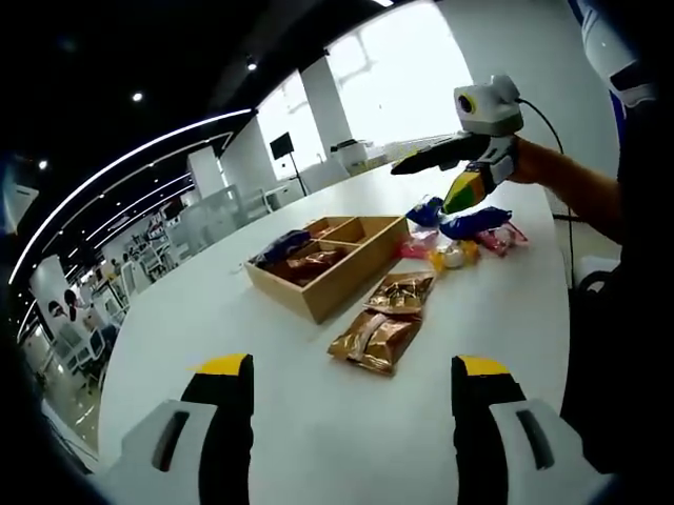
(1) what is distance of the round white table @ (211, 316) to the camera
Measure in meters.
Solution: approx. 0.316 m
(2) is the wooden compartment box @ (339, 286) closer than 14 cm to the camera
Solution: no
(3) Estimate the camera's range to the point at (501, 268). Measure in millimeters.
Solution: approx. 218 mm
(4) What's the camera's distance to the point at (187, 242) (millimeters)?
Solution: approx. 1088 mm
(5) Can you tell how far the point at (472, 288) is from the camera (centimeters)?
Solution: approx. 21.0 cm
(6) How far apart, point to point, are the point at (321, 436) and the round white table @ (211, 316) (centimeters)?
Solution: approx. 29.4 cm
